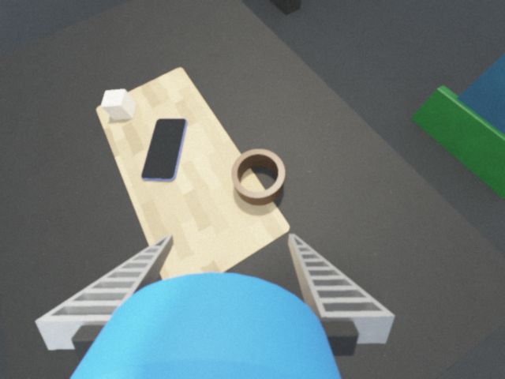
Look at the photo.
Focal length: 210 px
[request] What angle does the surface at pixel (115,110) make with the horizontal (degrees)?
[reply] 89
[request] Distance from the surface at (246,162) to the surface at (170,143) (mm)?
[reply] 189
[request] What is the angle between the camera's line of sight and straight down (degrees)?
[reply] 22
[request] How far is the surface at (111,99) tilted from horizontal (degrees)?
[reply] 0
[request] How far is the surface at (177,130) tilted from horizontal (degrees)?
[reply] 0
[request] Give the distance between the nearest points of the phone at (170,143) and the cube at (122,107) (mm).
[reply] 66
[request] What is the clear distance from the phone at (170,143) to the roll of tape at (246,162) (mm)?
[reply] 127
